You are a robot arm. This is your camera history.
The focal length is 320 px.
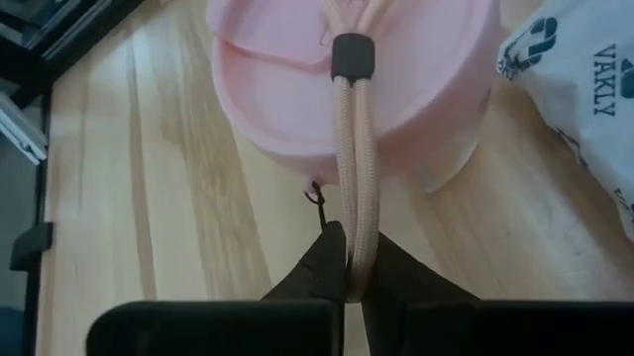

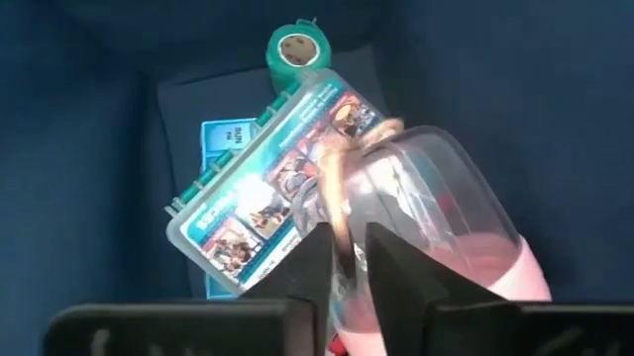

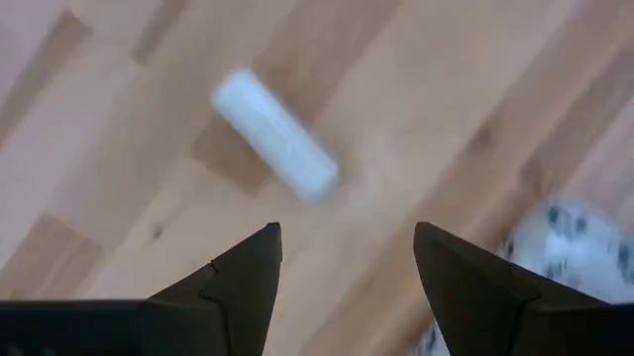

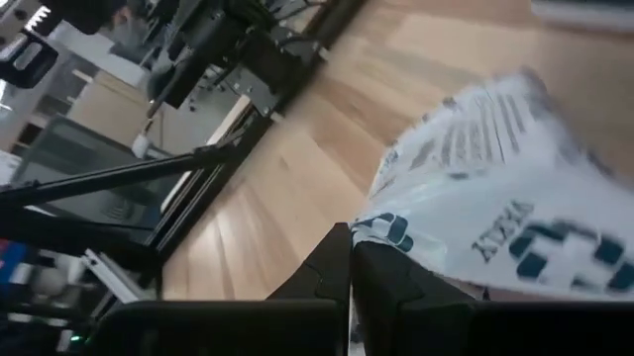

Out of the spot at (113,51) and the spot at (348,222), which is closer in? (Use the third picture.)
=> the spot at (113,51)
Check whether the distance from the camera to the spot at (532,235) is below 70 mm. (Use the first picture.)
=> no
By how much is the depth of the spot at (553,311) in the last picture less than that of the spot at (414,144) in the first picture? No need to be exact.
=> 54 mm
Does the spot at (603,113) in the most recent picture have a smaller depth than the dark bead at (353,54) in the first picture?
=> no
